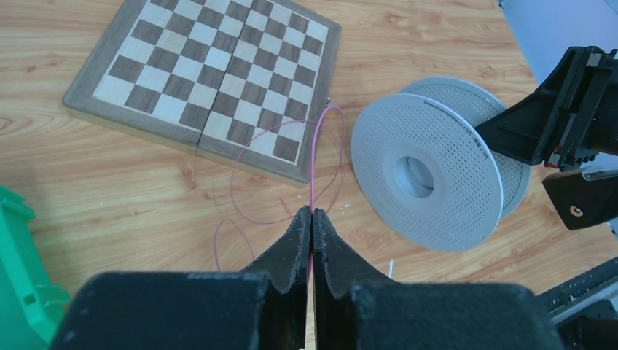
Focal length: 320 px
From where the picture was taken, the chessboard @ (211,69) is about 40 cm away.
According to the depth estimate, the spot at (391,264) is 43 cm from the camera.
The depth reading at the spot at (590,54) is 24 cm.
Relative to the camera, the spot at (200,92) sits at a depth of 39 cm.
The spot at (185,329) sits 3 cm from the camera.
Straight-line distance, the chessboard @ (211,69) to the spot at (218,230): 20 cm.
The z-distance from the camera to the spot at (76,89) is 34 cm.
